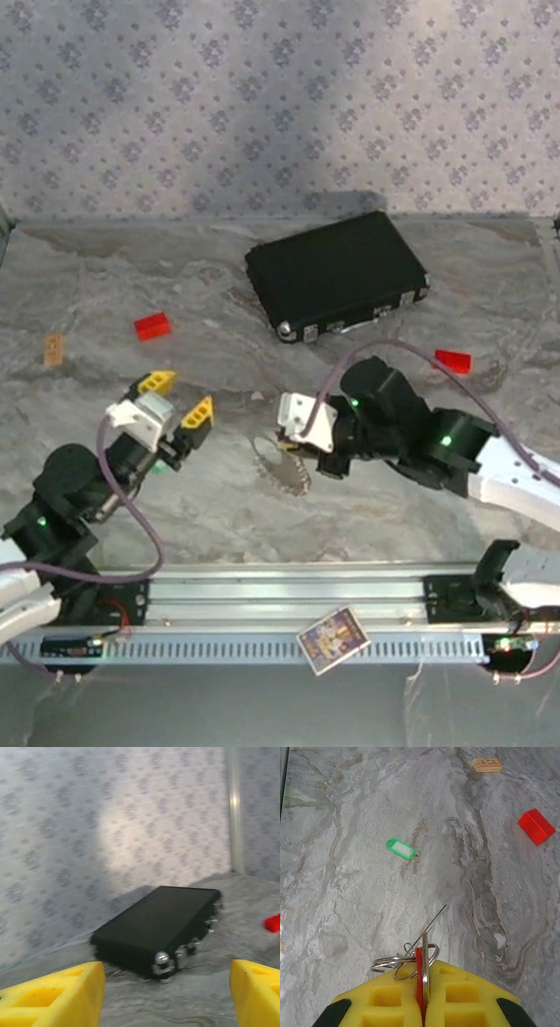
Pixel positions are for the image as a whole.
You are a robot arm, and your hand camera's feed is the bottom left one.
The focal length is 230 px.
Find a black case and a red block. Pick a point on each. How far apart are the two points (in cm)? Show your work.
Black case: at (157, 928), depth ≈ 47.7 cm
Red block: at (279, 921), depth ≈ 51.5 cm
Difference in the image plane ≈ 27.6 cm
Depth difference = 51.5 - 47.7 = 3.8 cm
Distance = √(difference in the image plane² + depth difference²) = √(27.6² + 3.8²) = 27.9 cm
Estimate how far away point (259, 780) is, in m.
0.783
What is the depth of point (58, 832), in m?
0.575
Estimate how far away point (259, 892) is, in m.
0.712
